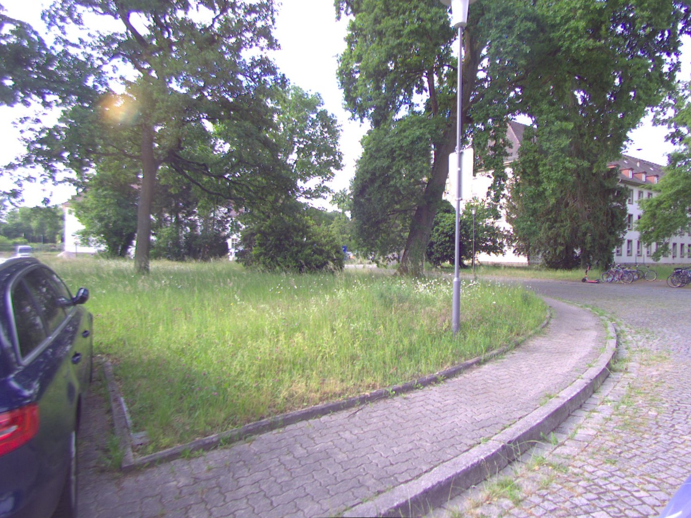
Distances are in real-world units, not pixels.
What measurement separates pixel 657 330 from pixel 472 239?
111ft

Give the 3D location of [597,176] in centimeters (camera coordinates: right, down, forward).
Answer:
(1915, -605, 3159)

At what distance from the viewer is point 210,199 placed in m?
26.9

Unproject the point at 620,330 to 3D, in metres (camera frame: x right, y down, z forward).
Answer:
(5.97, 1.48, 9.04)

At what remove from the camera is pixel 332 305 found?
22.9 ft

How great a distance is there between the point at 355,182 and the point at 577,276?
1895 cm

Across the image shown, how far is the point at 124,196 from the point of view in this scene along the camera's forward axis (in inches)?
1652

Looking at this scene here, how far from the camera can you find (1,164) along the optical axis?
17179 millimetres

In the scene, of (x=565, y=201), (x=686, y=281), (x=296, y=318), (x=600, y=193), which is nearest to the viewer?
(x=296, y=318)

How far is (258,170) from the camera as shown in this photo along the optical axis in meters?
22.2

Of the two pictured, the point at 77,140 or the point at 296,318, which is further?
the point at 77,140

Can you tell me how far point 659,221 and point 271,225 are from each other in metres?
41.2

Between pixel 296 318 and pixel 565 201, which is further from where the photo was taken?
pixel 565 201

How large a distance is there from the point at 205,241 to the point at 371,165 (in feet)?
88.7

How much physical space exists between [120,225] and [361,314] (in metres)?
41.0

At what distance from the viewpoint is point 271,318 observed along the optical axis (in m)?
6.41

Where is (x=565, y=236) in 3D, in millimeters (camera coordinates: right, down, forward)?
(16600, -1637, 31532)

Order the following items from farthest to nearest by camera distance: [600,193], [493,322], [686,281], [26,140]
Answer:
[600,193] > [686,281] > [26,140] > [493,322]

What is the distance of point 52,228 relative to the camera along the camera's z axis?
50.3 ft

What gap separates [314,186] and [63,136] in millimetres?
34132

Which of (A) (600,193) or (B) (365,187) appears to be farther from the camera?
(A) (600,193)

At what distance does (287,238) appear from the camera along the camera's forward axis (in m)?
25.7

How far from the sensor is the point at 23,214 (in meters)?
15.2
